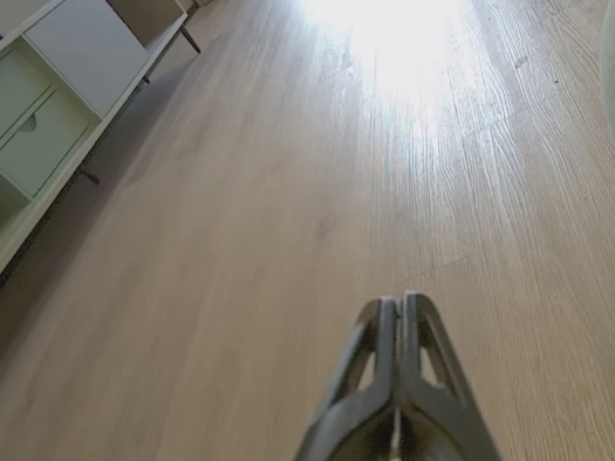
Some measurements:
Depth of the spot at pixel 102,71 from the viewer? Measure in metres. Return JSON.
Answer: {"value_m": 1.94}
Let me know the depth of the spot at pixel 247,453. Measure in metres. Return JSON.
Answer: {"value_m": 0.78}
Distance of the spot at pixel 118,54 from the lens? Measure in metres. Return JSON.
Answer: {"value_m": 2.05}
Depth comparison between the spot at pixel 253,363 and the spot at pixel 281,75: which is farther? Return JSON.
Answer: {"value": "spot at pixel 281,75"}
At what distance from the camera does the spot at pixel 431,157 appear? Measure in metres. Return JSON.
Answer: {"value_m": 1.00}
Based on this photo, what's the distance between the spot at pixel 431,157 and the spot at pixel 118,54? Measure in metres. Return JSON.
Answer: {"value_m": 1.43}
